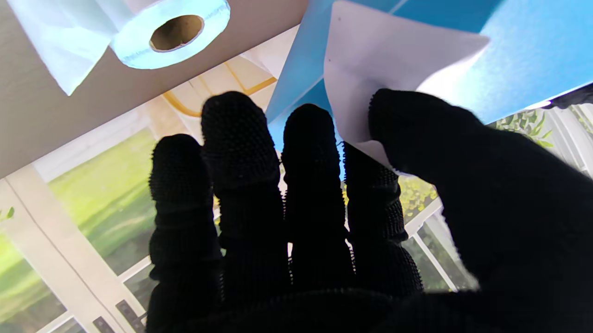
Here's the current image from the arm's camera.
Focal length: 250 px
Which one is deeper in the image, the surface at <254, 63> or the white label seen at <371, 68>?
the surface at <254, 63>
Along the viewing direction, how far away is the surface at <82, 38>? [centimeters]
14.9 cm
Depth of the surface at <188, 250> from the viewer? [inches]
3.6 in
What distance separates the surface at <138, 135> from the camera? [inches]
15.8 in
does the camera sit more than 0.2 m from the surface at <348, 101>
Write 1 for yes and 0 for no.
0
